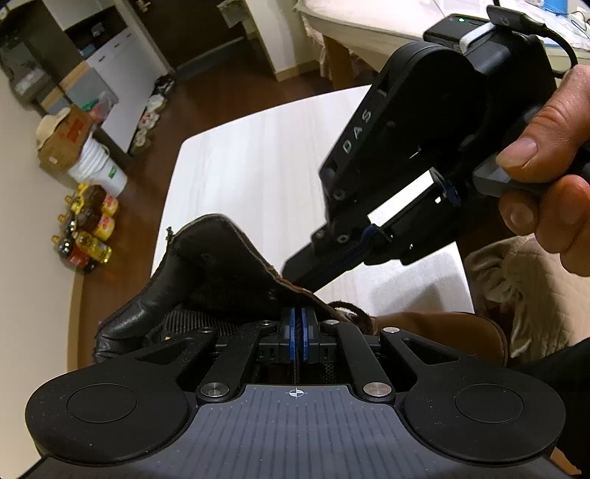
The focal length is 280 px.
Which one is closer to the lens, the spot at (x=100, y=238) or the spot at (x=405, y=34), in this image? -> The spot at (x=405, y=34).
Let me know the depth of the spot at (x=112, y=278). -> Approx. 1.29 meters.
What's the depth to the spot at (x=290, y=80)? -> Approx. 1.64 meters.
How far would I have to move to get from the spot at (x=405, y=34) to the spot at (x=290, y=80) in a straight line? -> Approx. 1.50 meters.
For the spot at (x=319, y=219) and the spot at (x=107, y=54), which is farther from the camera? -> The spot at (x=107, y=54).
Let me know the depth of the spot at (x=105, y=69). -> Approx. 1.45 meters.
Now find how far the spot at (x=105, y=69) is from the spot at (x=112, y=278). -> Approx. 1.63 meters.
